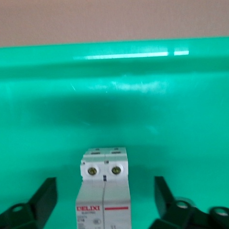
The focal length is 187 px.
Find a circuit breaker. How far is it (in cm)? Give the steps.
Location: (103, 187)
Edge pixels: (79, 189), (129, 187)
Size in pixels = √((129 − 79)² + (189 − 187)²) = 50 px
True size ≈ 3.5 cm
Distance = focal length × true size / size in pixels = 187 × 3.5 / 50 = 13.1 cm
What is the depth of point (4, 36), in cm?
16.8
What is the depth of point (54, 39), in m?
0.169
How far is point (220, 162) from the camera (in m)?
0.183
